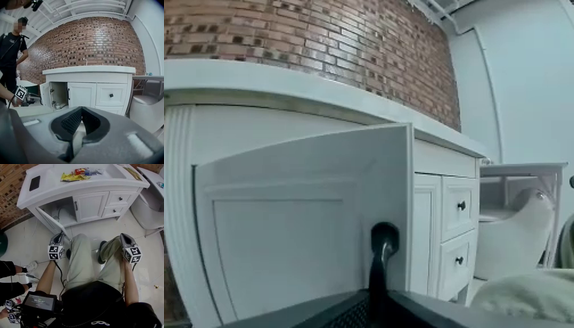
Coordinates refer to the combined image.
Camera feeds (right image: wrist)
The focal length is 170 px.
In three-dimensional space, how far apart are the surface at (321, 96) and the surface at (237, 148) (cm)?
I'd say 15.2 cm.
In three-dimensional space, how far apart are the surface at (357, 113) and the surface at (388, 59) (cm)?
I'd say 105.8 cm.
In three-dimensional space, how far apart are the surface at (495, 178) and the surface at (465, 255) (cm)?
I'd say 105.6 cm.
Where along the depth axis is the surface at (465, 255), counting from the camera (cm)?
About 58.5 cm.
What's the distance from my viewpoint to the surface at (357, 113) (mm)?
The surface at (357, 113) sits about 327 mm away.
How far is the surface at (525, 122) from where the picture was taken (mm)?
It's about 1189 mm away.
